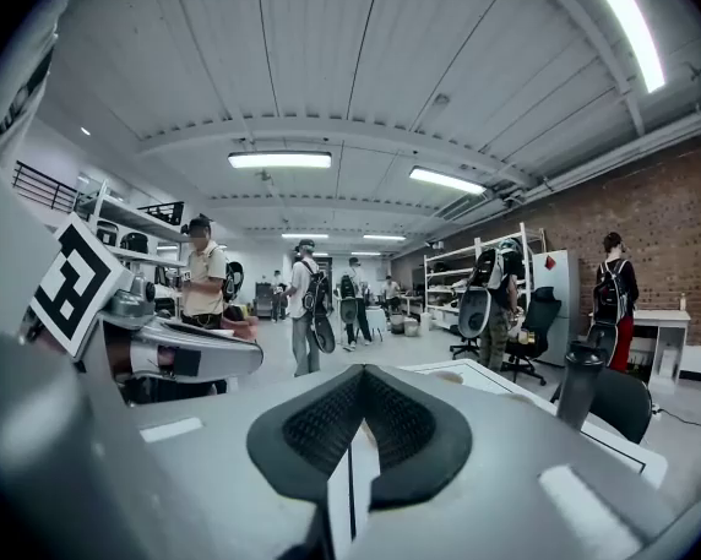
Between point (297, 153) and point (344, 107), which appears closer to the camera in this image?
point (344, 107)

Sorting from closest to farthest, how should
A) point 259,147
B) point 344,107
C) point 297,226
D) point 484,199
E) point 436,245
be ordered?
point 344,107 → point 259,147 → point 484,199 → point 436,245 → point 297,226

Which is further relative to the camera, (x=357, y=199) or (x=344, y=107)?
(x=357, y=199)

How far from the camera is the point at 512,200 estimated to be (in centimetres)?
232.2

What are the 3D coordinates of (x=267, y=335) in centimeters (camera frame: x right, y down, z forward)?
(-191.3, 127.5, 407.2)

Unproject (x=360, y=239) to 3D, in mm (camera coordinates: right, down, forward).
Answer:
(283, -1121, 5058)

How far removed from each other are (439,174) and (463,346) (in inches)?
99.51

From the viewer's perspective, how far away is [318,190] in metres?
3.118

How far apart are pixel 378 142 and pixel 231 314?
3.080 metres

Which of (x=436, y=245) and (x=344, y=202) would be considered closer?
(x=344, y=202)

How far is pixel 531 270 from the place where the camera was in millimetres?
1918

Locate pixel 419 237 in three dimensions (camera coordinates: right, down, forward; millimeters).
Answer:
(1935, -1200, 4892)

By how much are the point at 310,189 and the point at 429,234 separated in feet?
11.253

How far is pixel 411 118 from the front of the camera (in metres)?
1.478

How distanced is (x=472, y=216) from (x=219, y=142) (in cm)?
439.1

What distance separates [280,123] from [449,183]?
2.128 m

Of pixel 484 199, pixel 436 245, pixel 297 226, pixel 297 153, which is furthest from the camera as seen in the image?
pixel 297 226

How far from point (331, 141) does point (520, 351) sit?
3.185 m

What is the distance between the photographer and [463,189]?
83.83 inches

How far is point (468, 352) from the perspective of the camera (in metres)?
2.536

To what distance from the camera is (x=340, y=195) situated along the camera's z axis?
10.856 ft

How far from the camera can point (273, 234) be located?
4919 mm

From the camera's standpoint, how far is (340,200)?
3468 millimetres
